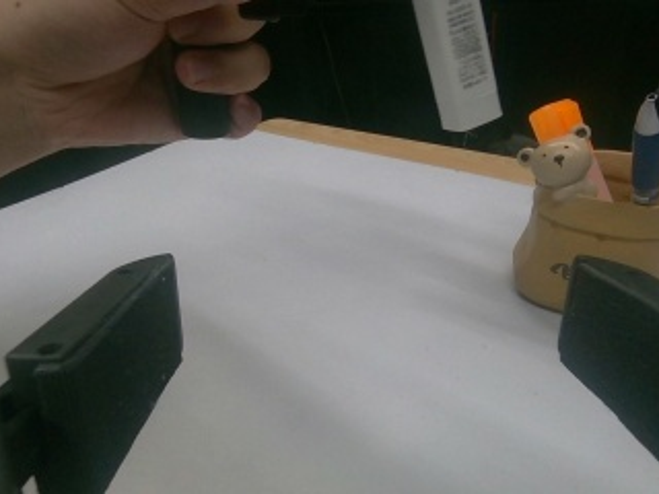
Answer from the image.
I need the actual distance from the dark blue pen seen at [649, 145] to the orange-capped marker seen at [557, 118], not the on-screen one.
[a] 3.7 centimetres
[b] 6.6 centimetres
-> [b]
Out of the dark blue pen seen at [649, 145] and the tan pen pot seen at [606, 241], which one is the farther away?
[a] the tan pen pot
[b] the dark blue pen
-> [a]
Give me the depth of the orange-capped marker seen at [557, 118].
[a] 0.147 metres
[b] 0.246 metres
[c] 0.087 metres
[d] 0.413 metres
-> [b]
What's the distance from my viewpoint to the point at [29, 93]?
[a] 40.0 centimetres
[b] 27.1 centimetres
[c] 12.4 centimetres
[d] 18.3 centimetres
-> [d]
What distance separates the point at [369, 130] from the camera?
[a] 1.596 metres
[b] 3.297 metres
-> [a]
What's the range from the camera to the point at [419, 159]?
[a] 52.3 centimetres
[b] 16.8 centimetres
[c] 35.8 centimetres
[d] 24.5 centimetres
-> [a]
